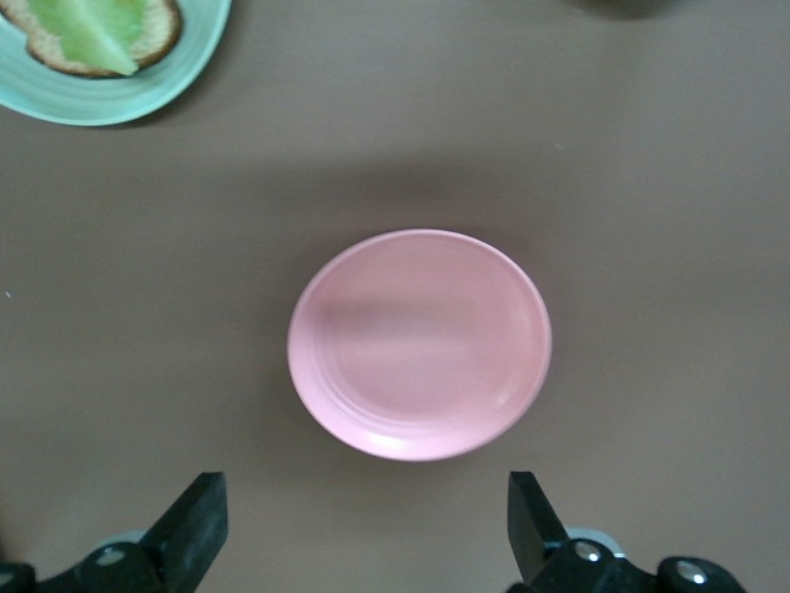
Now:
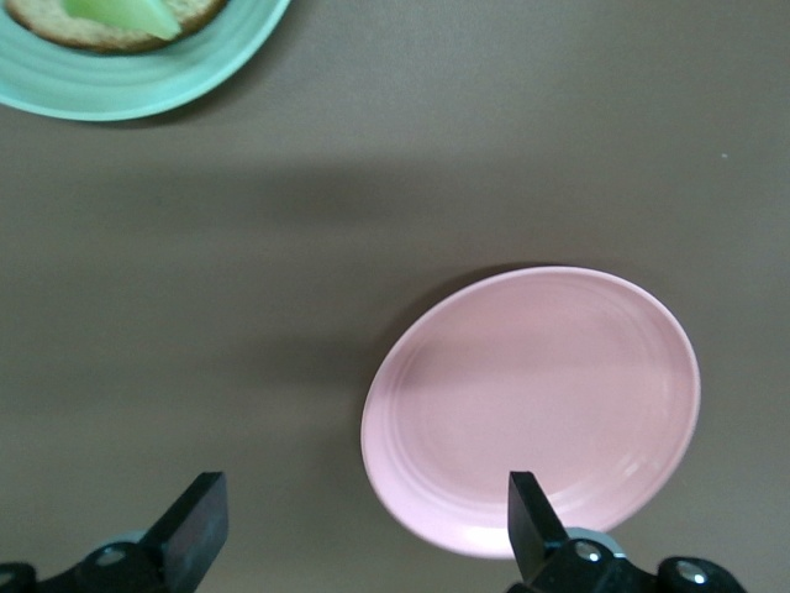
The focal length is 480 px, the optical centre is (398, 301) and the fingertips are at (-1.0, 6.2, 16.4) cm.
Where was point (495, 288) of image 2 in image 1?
[381, 246]
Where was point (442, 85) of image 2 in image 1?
[340, 97]
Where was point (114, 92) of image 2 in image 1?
[102, 104]
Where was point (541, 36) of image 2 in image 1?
[412, 59]
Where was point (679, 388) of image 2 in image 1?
[529, 330]
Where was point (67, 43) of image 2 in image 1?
[69, 72]
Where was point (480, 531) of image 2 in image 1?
[391, 440]
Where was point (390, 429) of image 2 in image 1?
[315, 357]
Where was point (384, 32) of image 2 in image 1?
[293, 59]
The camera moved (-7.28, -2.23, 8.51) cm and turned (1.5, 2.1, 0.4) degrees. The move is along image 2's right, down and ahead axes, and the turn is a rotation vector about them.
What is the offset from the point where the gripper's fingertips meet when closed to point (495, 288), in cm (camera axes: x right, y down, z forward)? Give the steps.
Same point in image 1: (381, 246)
Lens distortion: small
With the camera's turn undone = (381, 246) rotated by (-1.5, -2.1, -0.4) degrees = (363, 259)
Parallax in x = 363 − 495 = -132 px
Pixels from centre = 363 − 398 = -35 px
Depth = (focal length × move right − pixels from centre × move ahead) ÷ parallax = (480 × (-7.28) − (-35) × 8.51) ÷ (-132) = (-3494.4 − (-297.85)) ÷ (-132) = -3196.55 ÷ (-132) = 24.2 cm
Right of the camera = (x − centre x) × depth ÷ focal length = (495 − 398) × 24.2 ÷ 480 = 4.9 cm
Down from the camera = (y − centre y) × depth ÷ focal length = (288 − 301) × 24.2 ÷ 480 = -0.7 cm
From the fingertips = (right, down, depth) − fingertips = (4.9, -0.7, 24.2) − (-1.0, 6.2, 16.4) = (5.9, -6.9, 7.8) cm
Would closing now pinch that exact spot? no
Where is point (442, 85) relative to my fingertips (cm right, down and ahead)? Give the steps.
Same point in image 1: (340, 97)
Lens distortion: small
With the camera's turn undone = (340, 97) rotated by (-1.5, -2.1, -0.4) degrees = (321, 111)
Parallax in x = 321 − 442 = -121 px
Pixels from centre = 321 − 398 = -77 px
Depth = (focal length × move right − pixels from centre × move ahead) ÷ parallax = (480 × (-7.28) − (-77) × 8.51) ÷ (-121) = (-3494.4 − (-655.27)) ÷ (-121) = -2839.13 ÷ (-121) = 23.5 cm
Right of the camera = (x − centre x) × depth ÷ focal length = (442 − 398) × 23.5 ÷ 480 = 2.2 cm
Down from the camera = (y − centre y) × depth ÷ focal length = (85 − 301) × 23.5 ÷ 480 = -10.6 cm
From the fingertips = (right, down, depth) − fingertips = (2.2, -10.6, 23.5) − (-1.0, 6.2, 16.4) = (3.2, -16.8, 7.1) cm
Would closing now pinch that exact spot? no
